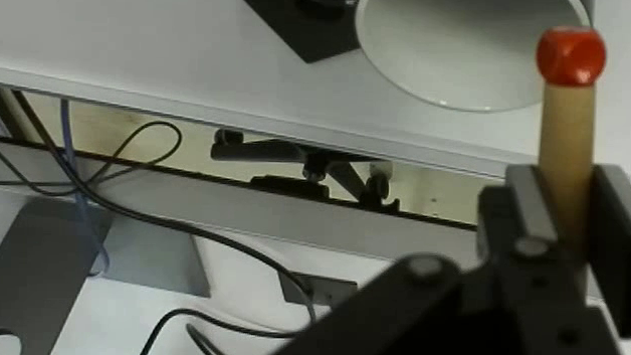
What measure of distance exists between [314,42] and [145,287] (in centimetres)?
47.1

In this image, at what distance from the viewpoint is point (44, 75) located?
512 mm

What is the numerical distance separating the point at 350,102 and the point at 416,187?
0.191 metres

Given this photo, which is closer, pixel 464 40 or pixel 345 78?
pixel 464 40

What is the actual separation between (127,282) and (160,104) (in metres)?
0.351

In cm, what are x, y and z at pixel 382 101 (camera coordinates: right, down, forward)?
(4.1, -4.7, 44.7)

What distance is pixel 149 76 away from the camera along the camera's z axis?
1.590ft

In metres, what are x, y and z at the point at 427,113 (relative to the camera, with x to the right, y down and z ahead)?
(0.069, -0.039, 0.446)

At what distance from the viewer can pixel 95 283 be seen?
0.824 m

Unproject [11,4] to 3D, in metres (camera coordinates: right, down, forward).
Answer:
(-0.174, -0.101, 0.454)

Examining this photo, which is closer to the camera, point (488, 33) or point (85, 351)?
point (488, 33)

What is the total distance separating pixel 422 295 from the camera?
4.48 inches

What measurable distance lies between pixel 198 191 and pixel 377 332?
1.806ft

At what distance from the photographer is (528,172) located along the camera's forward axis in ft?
0.524

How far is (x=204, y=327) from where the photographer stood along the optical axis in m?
0.863

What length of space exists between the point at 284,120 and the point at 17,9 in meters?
0.167

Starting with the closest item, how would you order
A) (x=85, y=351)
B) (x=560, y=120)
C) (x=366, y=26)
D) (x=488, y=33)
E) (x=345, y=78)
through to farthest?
(x=560, y=120), (x=366, y=26), (x=488, y=33), (x=345, y=78), (x=85, y=351)

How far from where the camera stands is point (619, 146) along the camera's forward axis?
1.404ft

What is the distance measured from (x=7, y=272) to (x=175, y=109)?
0.857 ft

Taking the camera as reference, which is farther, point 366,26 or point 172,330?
point 172,330

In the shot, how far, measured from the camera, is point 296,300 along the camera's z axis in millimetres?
741

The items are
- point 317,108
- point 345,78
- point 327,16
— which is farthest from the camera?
point 317,108

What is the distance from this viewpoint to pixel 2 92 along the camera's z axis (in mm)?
580
